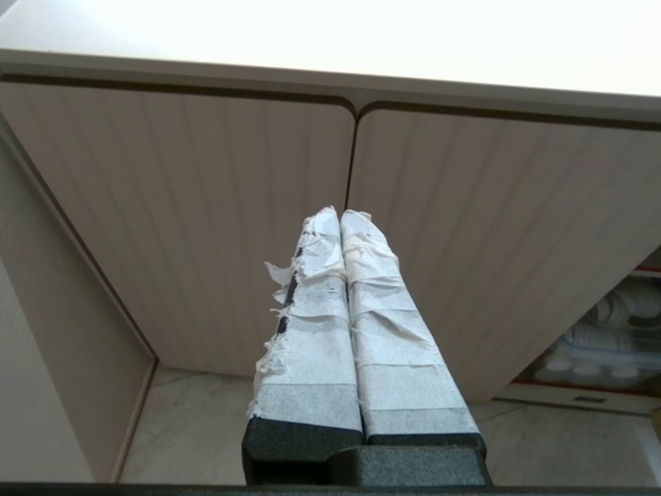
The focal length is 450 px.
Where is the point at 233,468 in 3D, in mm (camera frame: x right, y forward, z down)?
(-237, 1067, 534)

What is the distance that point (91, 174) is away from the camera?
0.582 m

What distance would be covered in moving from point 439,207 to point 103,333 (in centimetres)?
73.6

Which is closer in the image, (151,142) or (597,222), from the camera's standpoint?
(151,142)

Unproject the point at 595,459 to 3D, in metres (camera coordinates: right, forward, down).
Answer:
(0.657, 1.148, 0.528)

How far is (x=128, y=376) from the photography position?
105.2cm

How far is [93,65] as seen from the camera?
446 millimetres

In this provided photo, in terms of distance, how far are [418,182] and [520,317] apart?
386mm

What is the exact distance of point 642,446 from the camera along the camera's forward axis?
3.853ft

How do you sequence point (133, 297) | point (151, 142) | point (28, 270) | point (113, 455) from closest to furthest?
point (151, 142), point (28, 270), point (133, 297), point (113, 455)

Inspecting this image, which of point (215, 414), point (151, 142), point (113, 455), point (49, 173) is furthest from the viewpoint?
point (215, 414)

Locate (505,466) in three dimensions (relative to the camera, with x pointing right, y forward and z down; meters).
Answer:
(0.430, 1.124, 0.537)

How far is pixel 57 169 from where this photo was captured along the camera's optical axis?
0.579 m

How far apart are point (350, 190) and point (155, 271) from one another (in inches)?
16.03

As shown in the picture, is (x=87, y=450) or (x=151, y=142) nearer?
(x=151, y=142)

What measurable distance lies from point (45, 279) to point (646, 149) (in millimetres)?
835

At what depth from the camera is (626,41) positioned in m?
0.503

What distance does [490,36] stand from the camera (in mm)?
495

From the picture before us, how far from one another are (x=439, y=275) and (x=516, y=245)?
12.4 cm

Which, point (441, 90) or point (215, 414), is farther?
point (215, 414)

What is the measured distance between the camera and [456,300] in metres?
0.772

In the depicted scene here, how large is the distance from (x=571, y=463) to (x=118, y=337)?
1.137m

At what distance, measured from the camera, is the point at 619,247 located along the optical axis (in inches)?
24.49
